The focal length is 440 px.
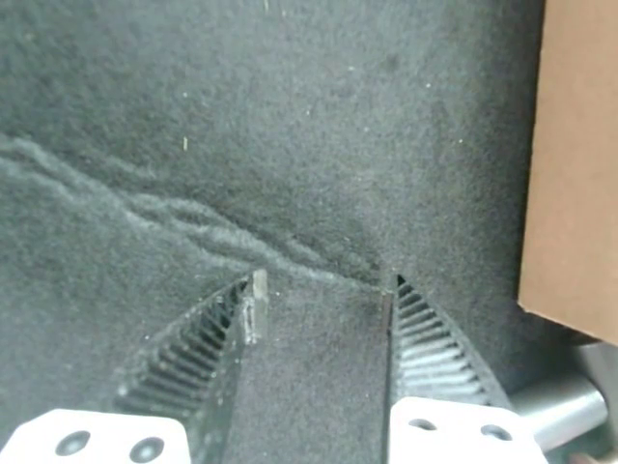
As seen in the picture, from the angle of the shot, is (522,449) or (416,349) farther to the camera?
(416,349)

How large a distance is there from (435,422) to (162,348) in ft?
0.186

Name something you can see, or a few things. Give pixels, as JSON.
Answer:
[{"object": "box wall", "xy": [579, 164]}]

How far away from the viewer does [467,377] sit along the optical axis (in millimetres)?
93

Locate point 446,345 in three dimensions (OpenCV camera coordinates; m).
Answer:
(0.033, 0.028, 0.100)

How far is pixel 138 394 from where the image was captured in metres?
0.085

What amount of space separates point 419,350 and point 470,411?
21 mm

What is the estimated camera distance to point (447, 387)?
0.300ft

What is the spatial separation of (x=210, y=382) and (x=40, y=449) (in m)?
0.032

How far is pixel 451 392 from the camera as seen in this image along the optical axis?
9.0cm

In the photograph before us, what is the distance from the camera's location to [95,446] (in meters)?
0.071

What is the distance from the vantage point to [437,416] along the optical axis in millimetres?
79

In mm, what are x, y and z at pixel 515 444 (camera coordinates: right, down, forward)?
(36, 37, 74)

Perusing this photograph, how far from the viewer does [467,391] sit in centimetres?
9.0

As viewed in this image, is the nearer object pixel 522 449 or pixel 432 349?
pixel 522 449

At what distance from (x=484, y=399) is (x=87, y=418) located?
0.245ft

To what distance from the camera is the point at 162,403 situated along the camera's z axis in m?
0.085
